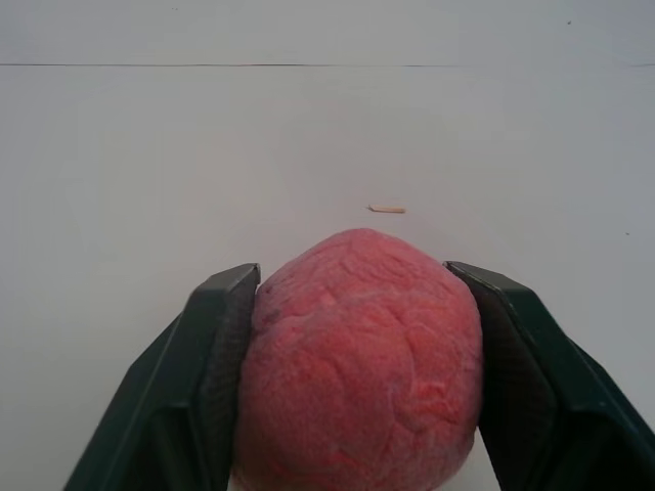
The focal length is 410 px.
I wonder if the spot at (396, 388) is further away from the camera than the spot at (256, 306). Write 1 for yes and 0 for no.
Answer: 0
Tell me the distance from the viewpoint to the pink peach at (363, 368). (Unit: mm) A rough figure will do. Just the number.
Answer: 62
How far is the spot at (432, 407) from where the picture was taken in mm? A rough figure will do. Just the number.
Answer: 63
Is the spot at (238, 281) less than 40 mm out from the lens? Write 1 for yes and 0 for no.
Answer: 0
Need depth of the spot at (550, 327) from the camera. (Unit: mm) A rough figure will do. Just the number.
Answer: 65
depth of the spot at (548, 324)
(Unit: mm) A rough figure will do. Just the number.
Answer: 66
